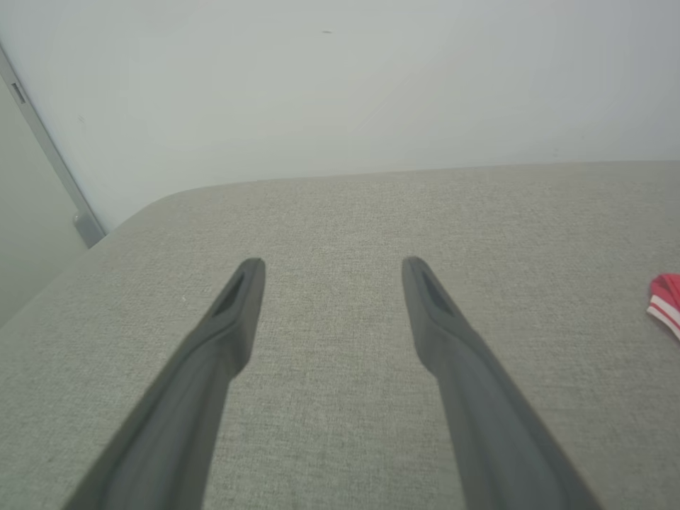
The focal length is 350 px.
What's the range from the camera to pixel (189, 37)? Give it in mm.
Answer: About 561 millimetres
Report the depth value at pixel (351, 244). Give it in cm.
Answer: About 31.3 centimetres
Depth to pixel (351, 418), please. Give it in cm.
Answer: About 18.9 centimetres
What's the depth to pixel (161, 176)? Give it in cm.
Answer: About 74.4 centimetres
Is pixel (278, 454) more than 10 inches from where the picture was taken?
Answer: No
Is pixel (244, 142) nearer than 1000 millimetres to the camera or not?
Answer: Yes
